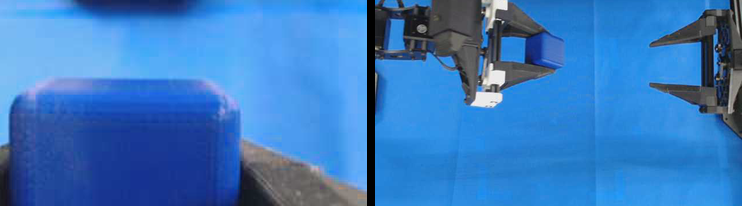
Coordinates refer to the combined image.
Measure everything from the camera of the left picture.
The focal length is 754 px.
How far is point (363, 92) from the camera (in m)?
0.563
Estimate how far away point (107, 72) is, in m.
0.578
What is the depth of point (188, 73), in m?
0.576
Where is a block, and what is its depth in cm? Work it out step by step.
Pixel: (124, 192)
Opposite edges: (6, 191), (239, 195)
Size in pixels = √((239 − 6)² + (195 − 191)²) = 233 px
Actual size ≈ 4.2 cm
Distance from the camera = focal length × actual size ÷ size in pixels = 754 × 4.2 ÷ 233 = 13.6 cm
